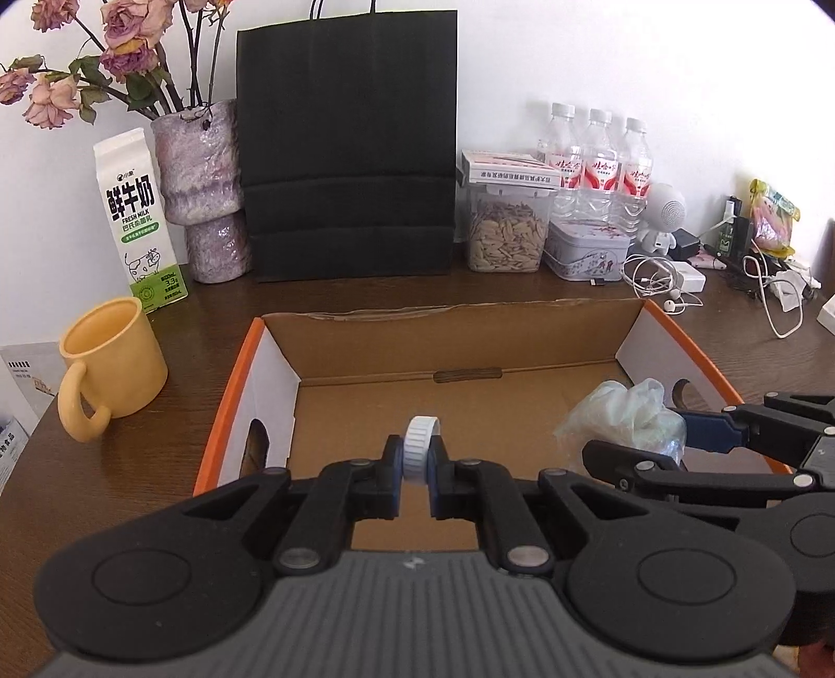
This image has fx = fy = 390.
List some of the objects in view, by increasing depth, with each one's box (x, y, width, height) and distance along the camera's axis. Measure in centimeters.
- yellow mug: [58, 297, 110, 145], 25.2 cm
- cardboard box: [195, 299, 547, 251], 32.4 cm
- milk carton: [94, 128, 94, 185], 34.2 cm
- marbled vase: [151, 100, 101, 183], 36.1 cm
- black paper bag: [237, 11, 220, 269], 38.0 cm
- white earphones: [662, 287, 41, 28], 41.6 cm
- clear water bottle: [612, 118, 41, 117], 46.8 cm
- clear water bottle: [545, 103, 37, 116], 47.0 cm
- clear water bottle: [575, 109, 44, 114], 47.9 cm

